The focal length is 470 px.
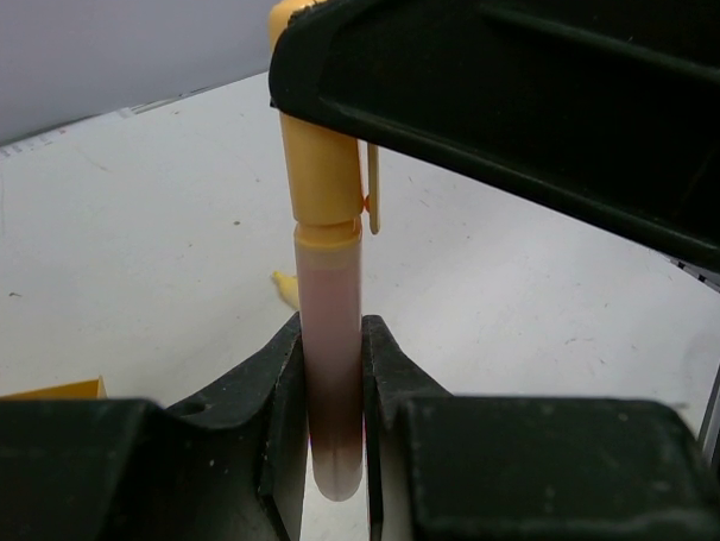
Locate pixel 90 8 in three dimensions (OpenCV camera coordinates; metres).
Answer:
(-0.292, -0.284, 0.499)

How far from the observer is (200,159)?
1.780 feet

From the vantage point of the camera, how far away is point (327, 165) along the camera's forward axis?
8.5cm

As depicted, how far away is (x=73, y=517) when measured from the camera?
29 mm

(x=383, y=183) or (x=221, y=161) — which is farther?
(x=383, y=183)

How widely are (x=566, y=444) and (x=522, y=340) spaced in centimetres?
47.1

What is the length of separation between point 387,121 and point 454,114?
0.035ft

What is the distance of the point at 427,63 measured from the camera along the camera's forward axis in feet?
0.235

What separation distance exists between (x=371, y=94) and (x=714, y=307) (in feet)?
2.172

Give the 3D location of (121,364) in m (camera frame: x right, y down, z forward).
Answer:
(-0.192, 0.076, 0.372)

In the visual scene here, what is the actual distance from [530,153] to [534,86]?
0.033ft

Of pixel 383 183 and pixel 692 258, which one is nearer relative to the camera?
pixel 692 258

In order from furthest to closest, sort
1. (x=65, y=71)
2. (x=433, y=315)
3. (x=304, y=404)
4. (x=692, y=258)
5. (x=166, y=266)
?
1. (x=65, y=71)
2. (x=433, y=315)
3. (x=166, y=266)
4. (x=304, y=404)
5. (x=692, y=258)

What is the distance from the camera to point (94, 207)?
466mm

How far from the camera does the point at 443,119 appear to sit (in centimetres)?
7.5

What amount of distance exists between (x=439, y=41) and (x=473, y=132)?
1.5cm

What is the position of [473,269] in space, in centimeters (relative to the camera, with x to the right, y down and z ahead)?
(12.7, -0.1, 52.4)

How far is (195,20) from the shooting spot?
602mm

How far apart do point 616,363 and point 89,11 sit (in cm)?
67.4

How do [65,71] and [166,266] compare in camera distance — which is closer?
[166,266]

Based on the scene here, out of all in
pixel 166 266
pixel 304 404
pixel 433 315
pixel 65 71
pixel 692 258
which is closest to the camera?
pixel 692 258

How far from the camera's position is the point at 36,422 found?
3.3cm

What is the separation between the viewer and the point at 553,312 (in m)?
0.509
